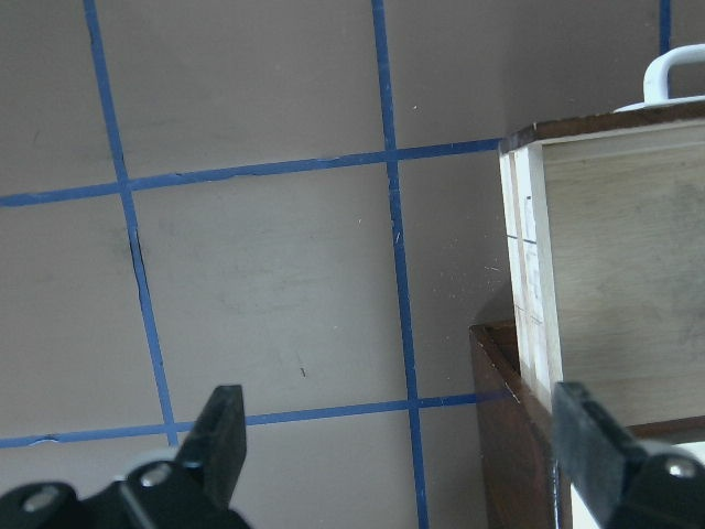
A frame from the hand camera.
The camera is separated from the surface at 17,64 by 0.434 m.
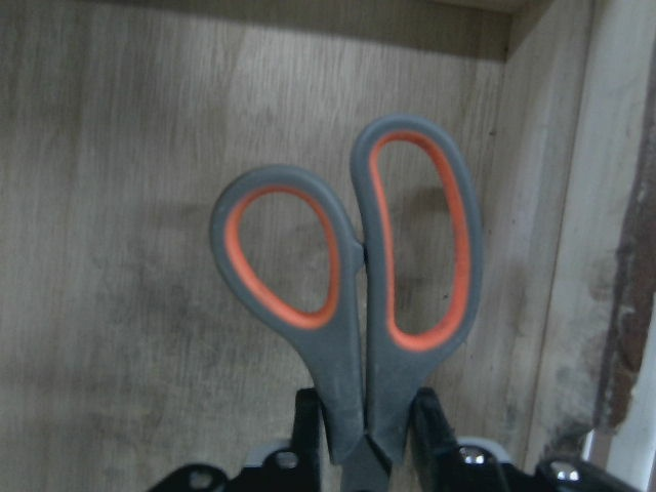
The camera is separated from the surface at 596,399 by 0.127 m.
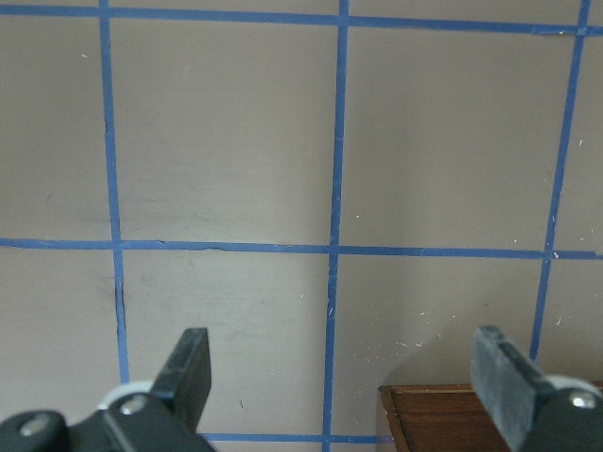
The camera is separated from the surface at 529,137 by 0.465 m.
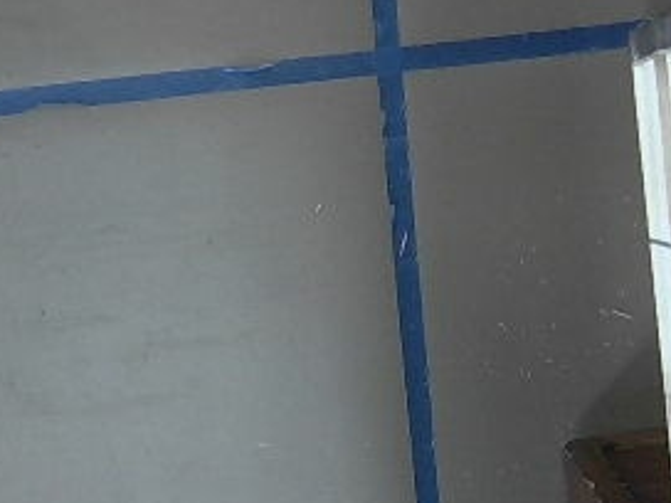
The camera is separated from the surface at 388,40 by 0.452 m.
